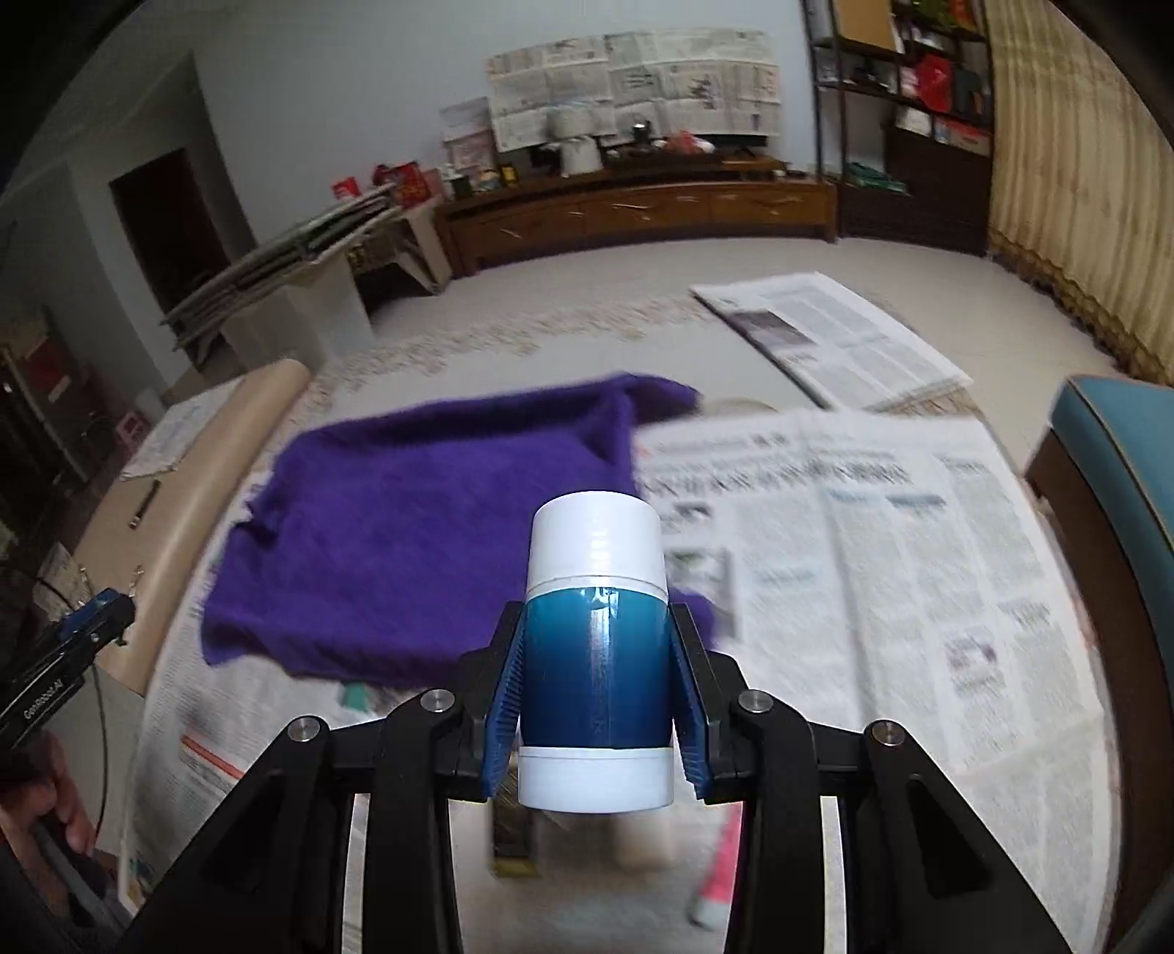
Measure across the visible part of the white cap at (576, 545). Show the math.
Real span ~ 3.4 cm
Opposite edges: (530, 545), (661, 546)
Span in the image = sqrt((661 - 530)**2 + (546 - 545)**2) = 131 px
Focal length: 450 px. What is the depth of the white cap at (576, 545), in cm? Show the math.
Distance from the camera = focal length * real span / span in the image = 450 * 3.4 / 131 = 11.7 cm
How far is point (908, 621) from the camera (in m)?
0.202
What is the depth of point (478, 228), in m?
1.751
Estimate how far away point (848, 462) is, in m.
0.277
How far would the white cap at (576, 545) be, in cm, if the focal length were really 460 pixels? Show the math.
Distance from the camera = focal length * real span / span in the image = 460 * 3.4 / 131 = 11.9 cm
